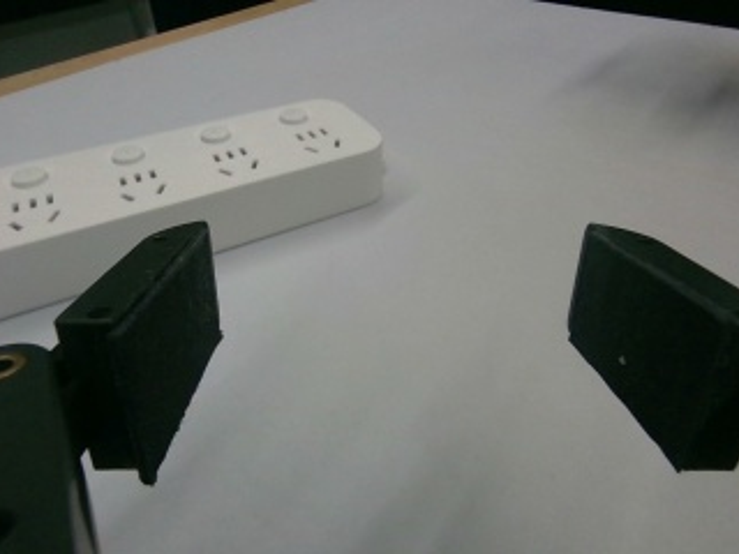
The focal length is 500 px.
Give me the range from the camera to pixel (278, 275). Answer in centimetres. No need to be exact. That's 22 cm.
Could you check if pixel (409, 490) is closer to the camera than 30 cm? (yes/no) yes
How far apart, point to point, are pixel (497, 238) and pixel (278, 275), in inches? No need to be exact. approx 4 in
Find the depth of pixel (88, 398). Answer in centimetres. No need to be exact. Approximately 7 cm.
